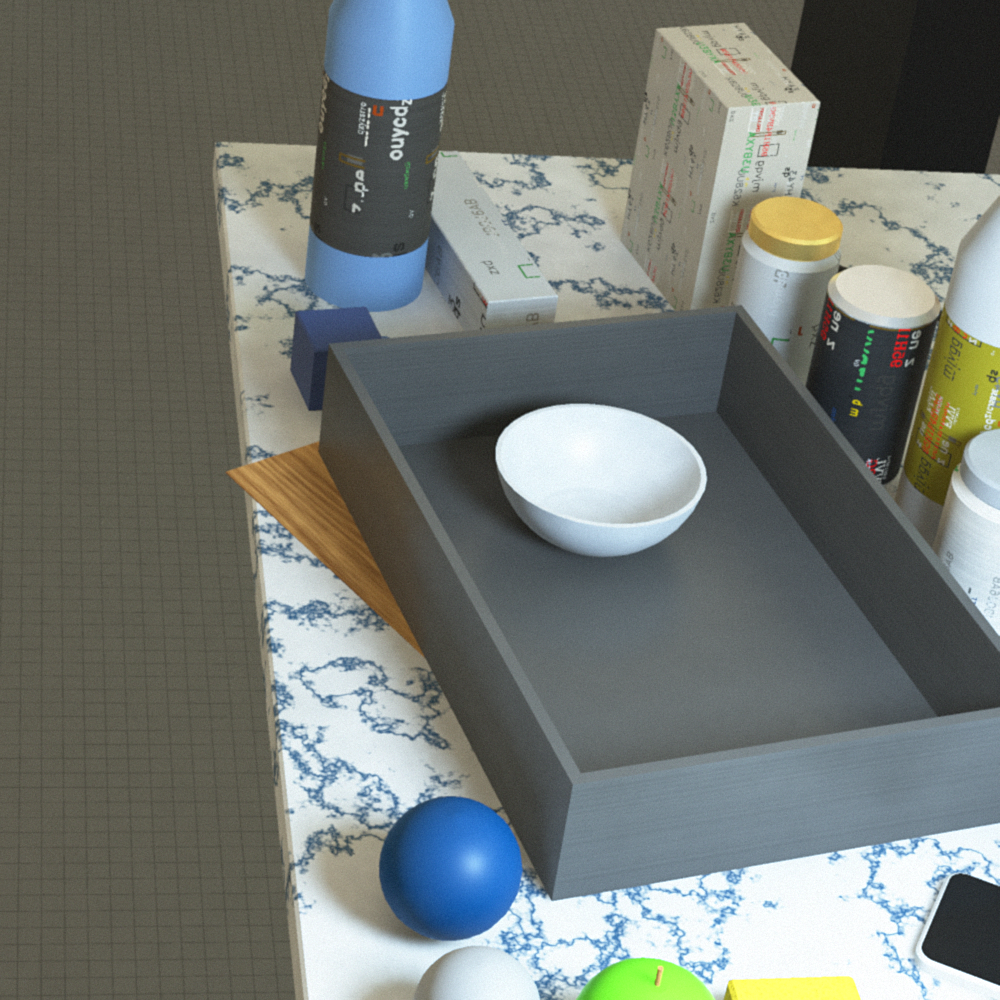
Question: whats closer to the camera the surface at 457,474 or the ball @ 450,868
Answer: ball @ 450,868

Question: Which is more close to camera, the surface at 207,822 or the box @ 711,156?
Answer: box @ 711,156

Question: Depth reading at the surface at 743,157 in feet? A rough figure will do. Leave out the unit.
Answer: 5

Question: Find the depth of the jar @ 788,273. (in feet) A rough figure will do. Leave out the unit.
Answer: 5

